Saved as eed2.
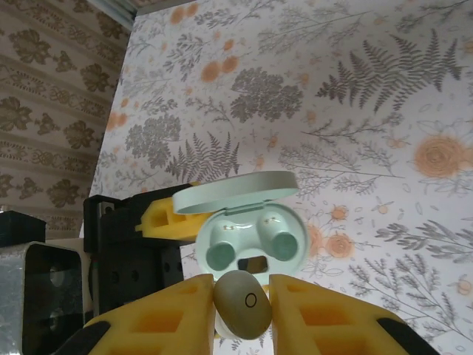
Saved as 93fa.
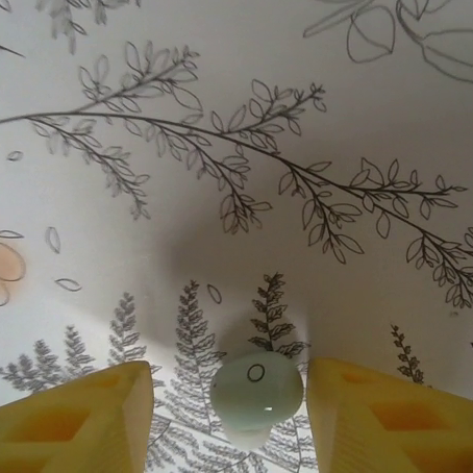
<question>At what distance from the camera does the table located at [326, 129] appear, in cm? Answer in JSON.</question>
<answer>{"value_cm": 8.0}</answer>
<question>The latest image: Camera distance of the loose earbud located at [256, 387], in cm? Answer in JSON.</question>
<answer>{"value_cm": 8.9}</answer>
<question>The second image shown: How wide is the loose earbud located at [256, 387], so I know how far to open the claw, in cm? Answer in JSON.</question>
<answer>{"value_cm": 2.1}</answer>
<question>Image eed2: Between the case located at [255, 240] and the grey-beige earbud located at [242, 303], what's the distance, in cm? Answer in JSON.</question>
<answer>{"value_cm": 6.3}</answer>
